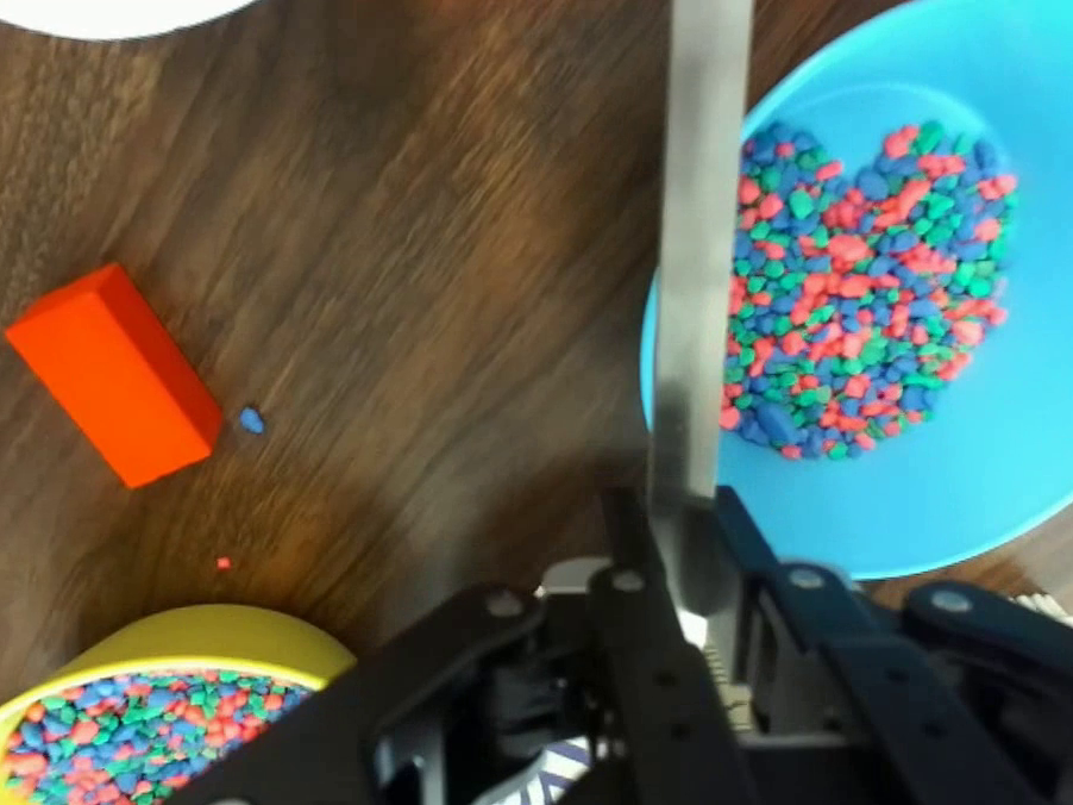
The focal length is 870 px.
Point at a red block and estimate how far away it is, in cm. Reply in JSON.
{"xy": [117, 374], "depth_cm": 25.2}
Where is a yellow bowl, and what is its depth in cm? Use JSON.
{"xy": [211, 637], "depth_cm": 27.3}
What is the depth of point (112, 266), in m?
0.262
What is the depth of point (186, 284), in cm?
27.3
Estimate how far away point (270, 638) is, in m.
0.285
